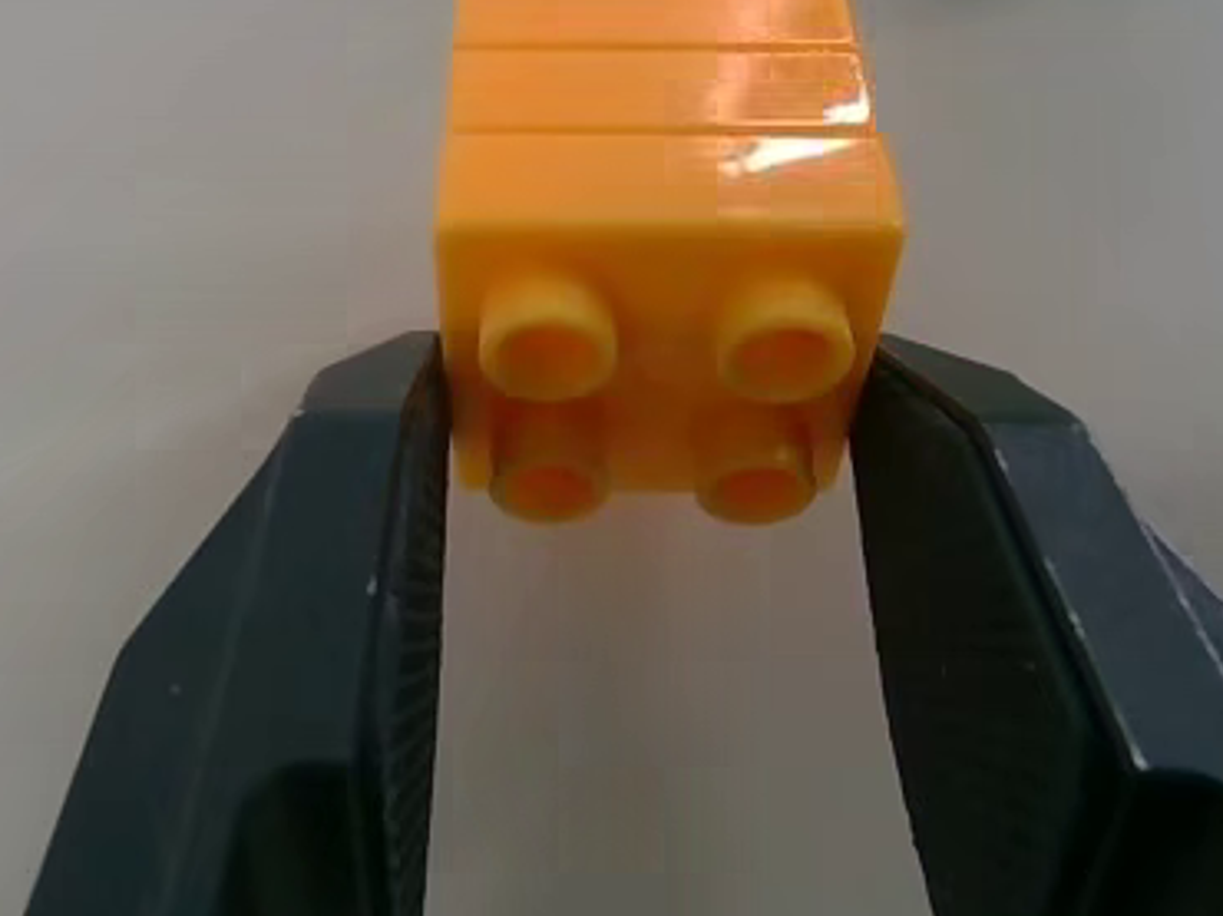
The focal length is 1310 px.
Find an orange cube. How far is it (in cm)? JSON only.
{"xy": [672, 209], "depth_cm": 8.9}
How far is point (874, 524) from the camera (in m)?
0.095
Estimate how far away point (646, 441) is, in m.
0.102
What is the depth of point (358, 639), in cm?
6.4
